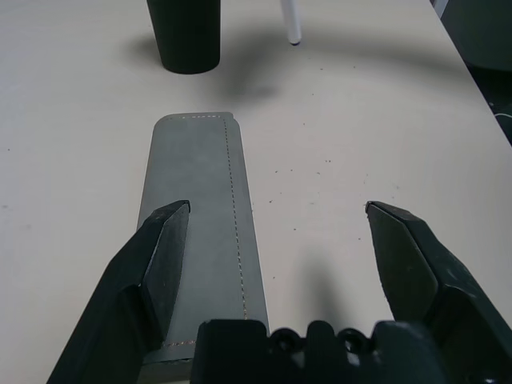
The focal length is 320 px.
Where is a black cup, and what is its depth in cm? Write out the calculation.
Location: (190, 36)
Edges: (155, 37), (219, 37)
Apparent span = 219 - 155 = 64 px
True span ~ 5.9 cm
Distance = focal length * true span / apparent span = 320 * 5.9 / 64 = 29.5 cm
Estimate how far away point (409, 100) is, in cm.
28.6
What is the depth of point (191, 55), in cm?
29.4
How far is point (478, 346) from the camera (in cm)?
6.8
